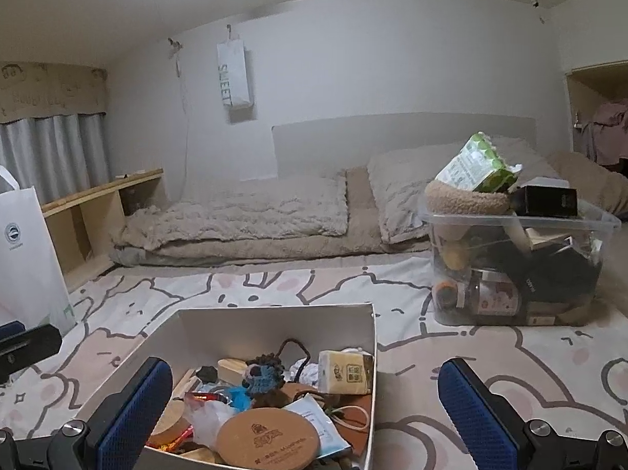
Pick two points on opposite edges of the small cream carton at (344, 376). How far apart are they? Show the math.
Actual size: about 5.4 cm
Opposite edges: (344, 394), (346, 350)
Apparent size = sqrt((346 - 344)^2 + (394 - 350)^2) = 44 px
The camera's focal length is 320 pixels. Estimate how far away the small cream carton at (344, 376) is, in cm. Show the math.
Distance = focal length * actual size / apparent size = 320 * 5.4 / 44 = 39.3 cm
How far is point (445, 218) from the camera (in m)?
0.433
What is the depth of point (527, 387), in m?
0.334
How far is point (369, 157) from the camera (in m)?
1.196
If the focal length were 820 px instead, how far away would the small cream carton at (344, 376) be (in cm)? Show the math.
Distance = focal length * actual size / apparent size = 820 * 5.4 / 44 = 100.6 cm
